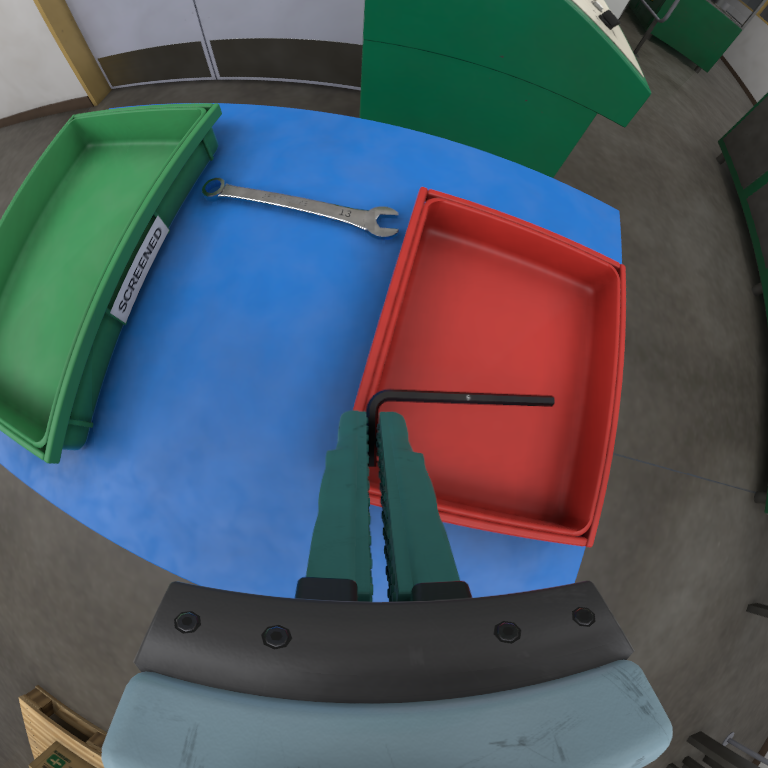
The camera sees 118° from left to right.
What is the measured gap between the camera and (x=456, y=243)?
269 millimetres

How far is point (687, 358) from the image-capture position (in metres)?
1.150

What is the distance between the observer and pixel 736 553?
39.94 inches

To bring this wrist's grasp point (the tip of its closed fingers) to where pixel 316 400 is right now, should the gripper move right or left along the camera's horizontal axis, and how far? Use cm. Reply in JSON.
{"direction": "left", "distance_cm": 3.9}

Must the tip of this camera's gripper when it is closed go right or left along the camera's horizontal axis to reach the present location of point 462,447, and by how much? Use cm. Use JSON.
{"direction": "right", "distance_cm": 5.8}

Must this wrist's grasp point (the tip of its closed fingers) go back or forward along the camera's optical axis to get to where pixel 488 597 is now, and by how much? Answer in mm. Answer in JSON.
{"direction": "back", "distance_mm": 110}

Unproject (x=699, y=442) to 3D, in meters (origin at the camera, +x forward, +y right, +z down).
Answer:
(1.089, 1.252, 0.232)

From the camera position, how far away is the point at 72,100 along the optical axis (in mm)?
1123

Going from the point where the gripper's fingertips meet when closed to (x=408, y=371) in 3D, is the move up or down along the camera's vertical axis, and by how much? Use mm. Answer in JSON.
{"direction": "up", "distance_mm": 28}

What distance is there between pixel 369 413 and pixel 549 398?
3.58 inches

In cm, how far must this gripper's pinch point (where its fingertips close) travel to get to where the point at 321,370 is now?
9.3

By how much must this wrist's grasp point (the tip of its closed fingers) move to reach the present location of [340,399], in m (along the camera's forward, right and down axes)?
(0.078, -0.023, -0.010)

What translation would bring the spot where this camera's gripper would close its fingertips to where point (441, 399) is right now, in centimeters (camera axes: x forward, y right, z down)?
(0.4, 3.2, -1.3)

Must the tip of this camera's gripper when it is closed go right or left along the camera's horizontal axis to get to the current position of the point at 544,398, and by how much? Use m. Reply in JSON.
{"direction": "right", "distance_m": 0.086}

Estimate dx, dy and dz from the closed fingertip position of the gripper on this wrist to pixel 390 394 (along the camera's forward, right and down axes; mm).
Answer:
(3, 8, -15)

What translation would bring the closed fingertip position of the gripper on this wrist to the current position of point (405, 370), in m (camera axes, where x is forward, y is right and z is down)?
(0.080, 0.020, -0.029)

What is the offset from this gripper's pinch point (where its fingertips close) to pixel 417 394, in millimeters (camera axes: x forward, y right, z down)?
(4, 21, -15)

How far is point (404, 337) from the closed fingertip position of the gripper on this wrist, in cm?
10.1
